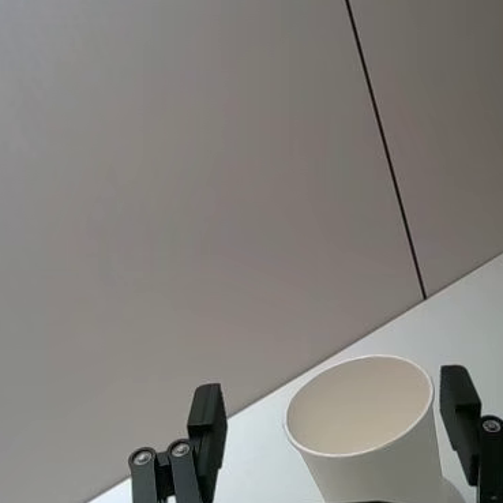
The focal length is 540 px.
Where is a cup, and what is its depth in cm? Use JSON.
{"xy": [357, 421], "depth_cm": 34.9}
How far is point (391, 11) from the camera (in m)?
0.550
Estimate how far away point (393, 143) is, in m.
0.577
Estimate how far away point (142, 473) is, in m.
0.154
